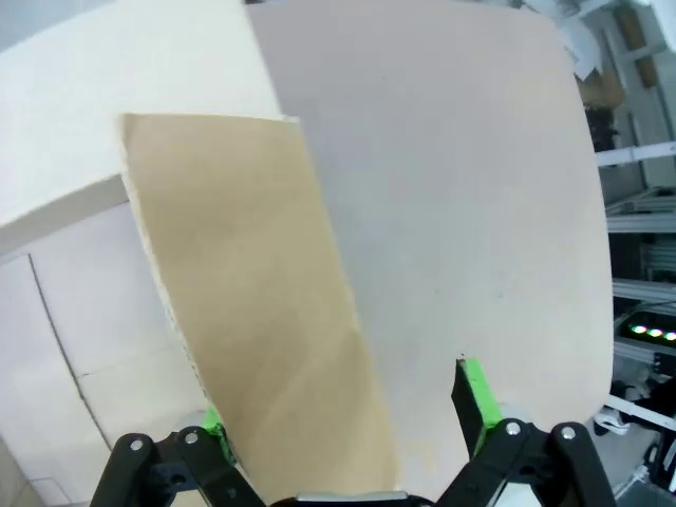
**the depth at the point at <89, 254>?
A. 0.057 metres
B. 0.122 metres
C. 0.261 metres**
C.

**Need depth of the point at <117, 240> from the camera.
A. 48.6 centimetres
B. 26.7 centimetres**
B.

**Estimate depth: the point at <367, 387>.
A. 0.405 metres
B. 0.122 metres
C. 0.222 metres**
C.

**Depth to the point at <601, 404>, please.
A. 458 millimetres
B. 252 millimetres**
A.

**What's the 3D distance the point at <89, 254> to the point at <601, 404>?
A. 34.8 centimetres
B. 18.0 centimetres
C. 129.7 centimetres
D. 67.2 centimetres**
D.

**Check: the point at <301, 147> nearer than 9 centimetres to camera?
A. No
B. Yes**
A.

